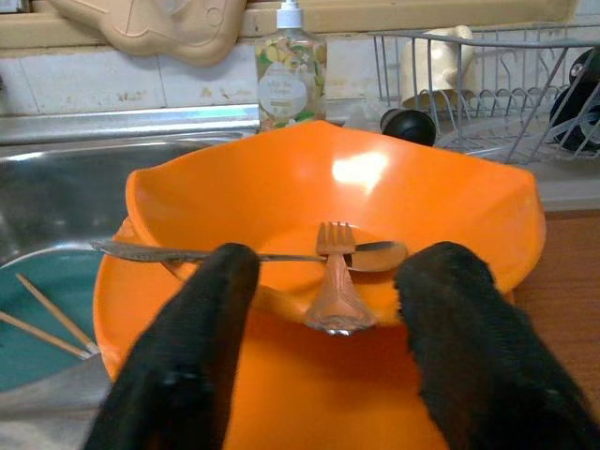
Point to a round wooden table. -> I don't see the round wooden table anywhere in the frame.
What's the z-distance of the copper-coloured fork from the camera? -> The camera is 17.2 cm from the copper-coloured fork.
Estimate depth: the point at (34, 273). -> Close to 37.1 cm.
